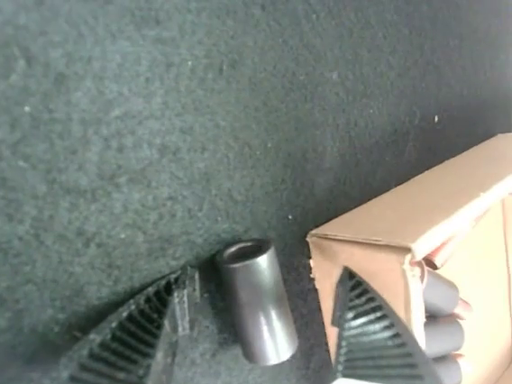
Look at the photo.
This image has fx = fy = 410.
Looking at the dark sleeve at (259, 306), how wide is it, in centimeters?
Maybe 1.9 cm.
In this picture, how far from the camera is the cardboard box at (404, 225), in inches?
Depth: 5.8 in.
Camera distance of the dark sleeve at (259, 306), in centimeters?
12.9 cm, roughly.
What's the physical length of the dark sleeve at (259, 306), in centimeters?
Roughly 4.0 cm at its longest.
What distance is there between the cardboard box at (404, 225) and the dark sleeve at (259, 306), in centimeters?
My estimate is 6.3 cm.
